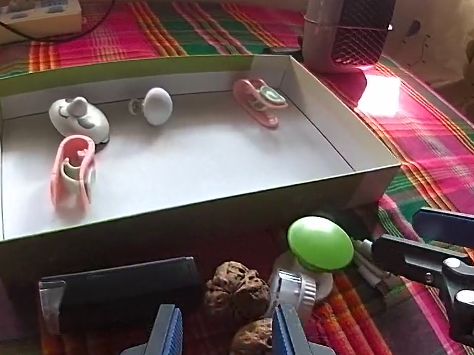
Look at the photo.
the walnut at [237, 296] is the destination; in depth from the camera, the white domed gadget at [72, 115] goes closer
If the green-topped mushroom-shaped knob were picked up and set down at the white domed gadget, it would have traveled across the image to the left.
compared to the cardboard box at [206, 174], the green-topped mushroom-shaped knob is more to the right in this shot.
Pushing the cardboard box at [206, 174] to the walnut moves it, in depth from the camera, closer
Horizontal move in the image needed to bring the walnut to the green-topped mushroom-shaped knob: right.
The white ball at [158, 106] lies, in relation to the green-topped mushroom-shaped knob, on the left side of it in the image.
